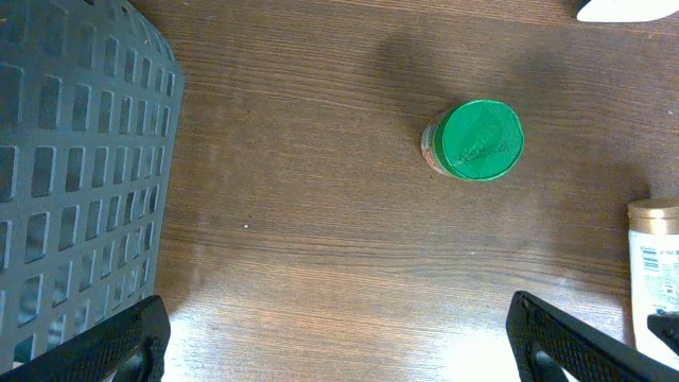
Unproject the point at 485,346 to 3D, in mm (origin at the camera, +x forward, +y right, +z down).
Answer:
(381, 161, 172)

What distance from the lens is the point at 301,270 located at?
37.7 cm

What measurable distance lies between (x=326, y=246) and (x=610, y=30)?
366 millimetres

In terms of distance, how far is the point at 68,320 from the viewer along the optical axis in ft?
0.765

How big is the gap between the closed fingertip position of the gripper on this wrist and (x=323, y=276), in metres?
0.288

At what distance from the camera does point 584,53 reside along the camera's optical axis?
1.142ft

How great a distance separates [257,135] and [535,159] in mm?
293

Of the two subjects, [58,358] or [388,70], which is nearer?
[58,358]

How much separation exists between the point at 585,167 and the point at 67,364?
431 mm

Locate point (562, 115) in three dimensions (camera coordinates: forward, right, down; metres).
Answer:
(0.355, 0.230, -0.080)

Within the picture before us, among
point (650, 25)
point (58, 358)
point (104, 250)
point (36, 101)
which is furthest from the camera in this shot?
point (650, 25)

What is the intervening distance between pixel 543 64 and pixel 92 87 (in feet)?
1.289

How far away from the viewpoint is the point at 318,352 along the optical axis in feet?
1.268

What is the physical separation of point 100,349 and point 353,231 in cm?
30.9

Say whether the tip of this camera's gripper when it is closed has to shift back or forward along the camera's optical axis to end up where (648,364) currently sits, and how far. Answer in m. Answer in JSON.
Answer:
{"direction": "back", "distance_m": 0.033}

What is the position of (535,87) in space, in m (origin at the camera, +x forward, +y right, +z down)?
(0.352, 0.200, -0.108)

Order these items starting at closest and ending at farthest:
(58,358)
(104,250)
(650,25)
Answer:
(58,358) → (104,250) → (650,25)

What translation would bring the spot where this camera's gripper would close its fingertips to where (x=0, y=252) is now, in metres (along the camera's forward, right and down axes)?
(0.075, -0.168, -0.004)

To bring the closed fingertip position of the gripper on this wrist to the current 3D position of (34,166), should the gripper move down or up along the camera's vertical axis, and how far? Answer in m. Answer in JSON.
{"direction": "up", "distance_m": 0.047}

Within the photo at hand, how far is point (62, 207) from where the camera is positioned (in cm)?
20.6

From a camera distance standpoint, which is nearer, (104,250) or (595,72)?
(104,250)

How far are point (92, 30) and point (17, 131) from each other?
0.076 metres

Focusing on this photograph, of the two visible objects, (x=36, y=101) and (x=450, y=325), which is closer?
(x=36, y=101)

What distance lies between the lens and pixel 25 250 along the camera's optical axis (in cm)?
18.4

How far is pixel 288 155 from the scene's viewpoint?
365 mm

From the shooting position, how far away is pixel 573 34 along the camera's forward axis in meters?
0.346

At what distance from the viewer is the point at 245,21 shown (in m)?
0.352
